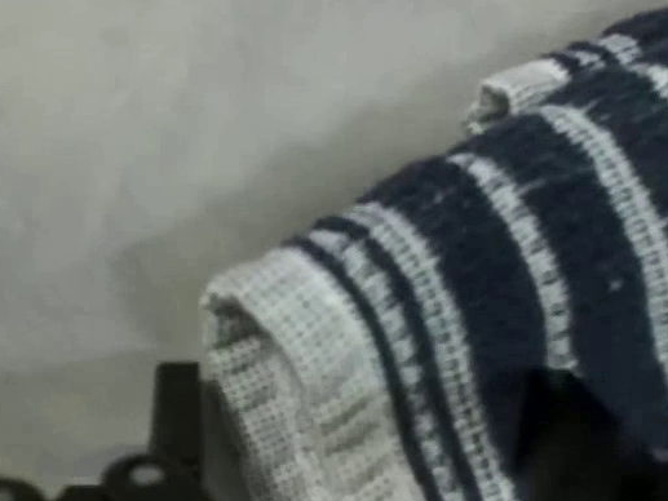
Q: distance between pixel 18,255 and the towel seen at 663,233?
A) 10.7 centimeters
B) 16.5 centimeters
-> A
Q: distance between pixel 113,200 and pixel 168,129?
A) 1.6 centimeters
B) 3.5 centimeters
-> A
Q: distance between pixel 257,248 and pixel 0,83?
A) 9.1 centimeters
B) 3.1 centimeters
C) 5.3 centimeters
D) 1.8 centimeters
-> C
Q: distance between pixel 644,40 and pixel 73,249?
A) 6.7 centimeters
B) 11.2 centimeters
-> B
